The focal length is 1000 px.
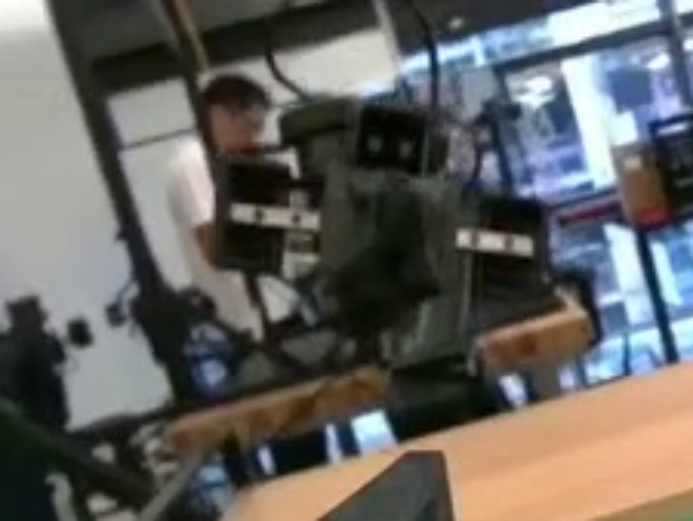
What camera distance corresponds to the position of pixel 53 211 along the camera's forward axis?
3950mm

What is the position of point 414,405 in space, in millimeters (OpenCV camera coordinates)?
(51, 106, 724)

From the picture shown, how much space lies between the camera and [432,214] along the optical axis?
21.10 inches

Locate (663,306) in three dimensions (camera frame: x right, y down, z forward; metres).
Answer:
(1.198, 0.170, 3.612)

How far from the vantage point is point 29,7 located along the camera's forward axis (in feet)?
12.886

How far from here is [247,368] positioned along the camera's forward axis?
210.0cm

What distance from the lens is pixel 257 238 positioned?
57.2 centimetres

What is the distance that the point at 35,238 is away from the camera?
3963mm

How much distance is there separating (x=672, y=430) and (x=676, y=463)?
41mm

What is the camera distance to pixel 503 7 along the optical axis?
4.036m

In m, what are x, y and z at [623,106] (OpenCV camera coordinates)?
(1.126, -0.631, 3.942)

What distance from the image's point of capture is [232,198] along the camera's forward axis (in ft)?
1.875

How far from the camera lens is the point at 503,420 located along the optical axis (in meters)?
0.513
